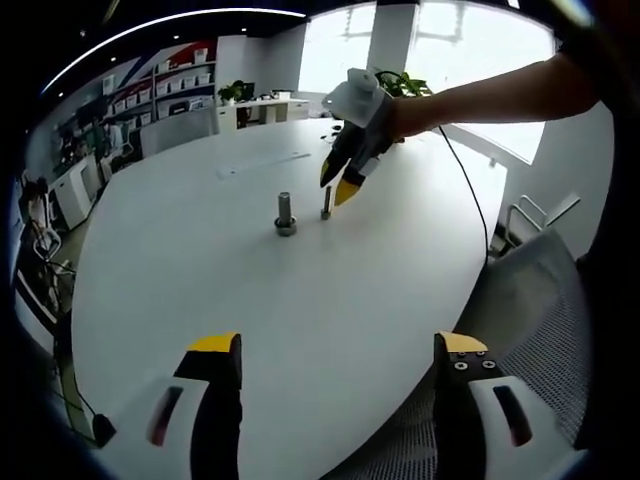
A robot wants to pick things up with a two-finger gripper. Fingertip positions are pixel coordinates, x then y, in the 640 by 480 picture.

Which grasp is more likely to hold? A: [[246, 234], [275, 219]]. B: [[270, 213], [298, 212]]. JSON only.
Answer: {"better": "B", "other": "misses"}

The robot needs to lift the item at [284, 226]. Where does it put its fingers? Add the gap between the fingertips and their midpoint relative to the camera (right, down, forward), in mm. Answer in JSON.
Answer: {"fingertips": [[271, 217], [297, 208]], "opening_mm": 45, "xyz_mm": [-70, -49, 312]}

